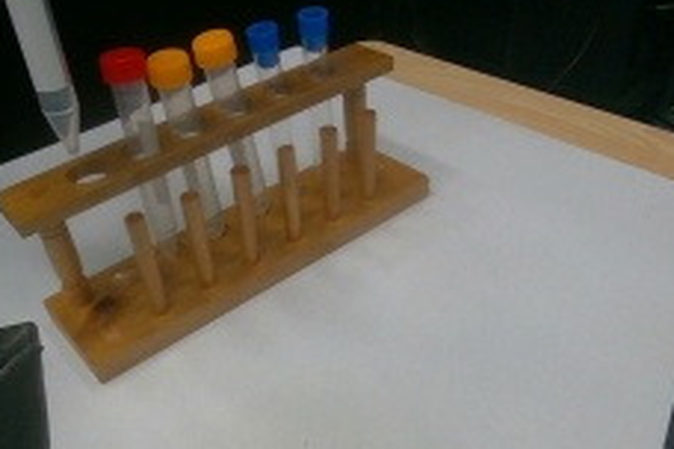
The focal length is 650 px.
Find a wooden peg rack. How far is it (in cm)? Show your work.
Pixel: (125, 308)
Edges: (60, 282), (374, 130)
Apparent size = sqrt((374 - 60)^2 + (282 - 130)^2) = 349 px
Real size ≈ 20.1 cm
Depth = focal length * real size / apparent size = 650 * 20.1 / 349 = 37.4 cm
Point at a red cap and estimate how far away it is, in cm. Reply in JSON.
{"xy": [122, 63], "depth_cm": 29.4}
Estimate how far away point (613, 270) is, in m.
0.35
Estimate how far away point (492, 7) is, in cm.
144.9
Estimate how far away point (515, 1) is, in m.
1.41
